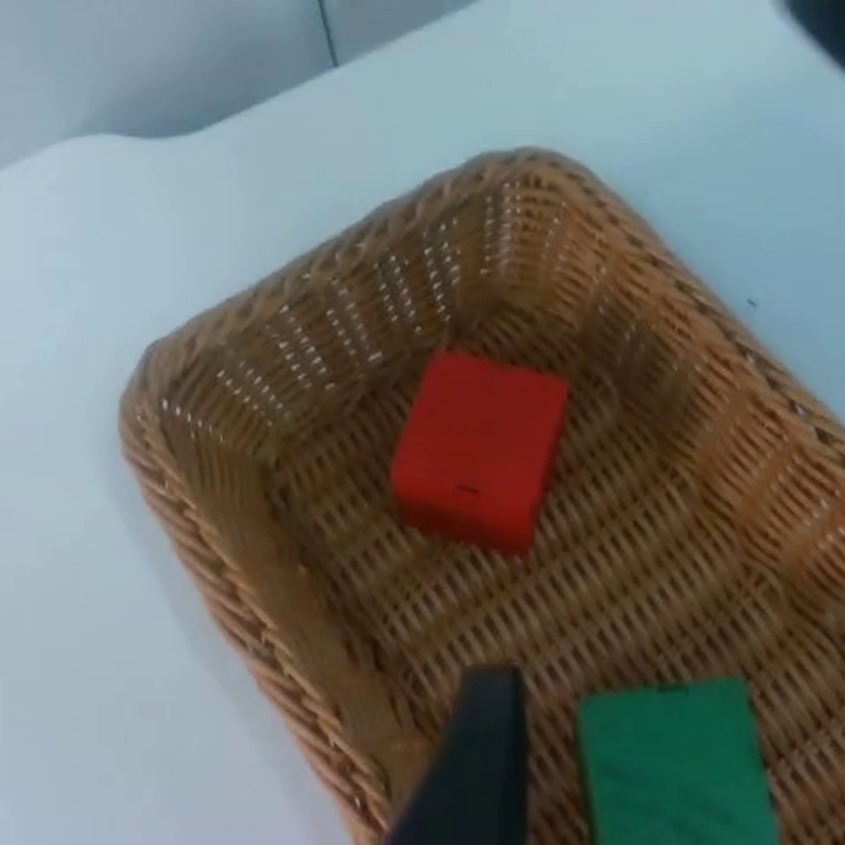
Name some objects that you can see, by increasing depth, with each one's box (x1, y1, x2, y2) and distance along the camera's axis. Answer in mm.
green cube: [577, 677, 778, 845]; 310 mm
red cube: [392, 351, 568, 554]; 354 mm

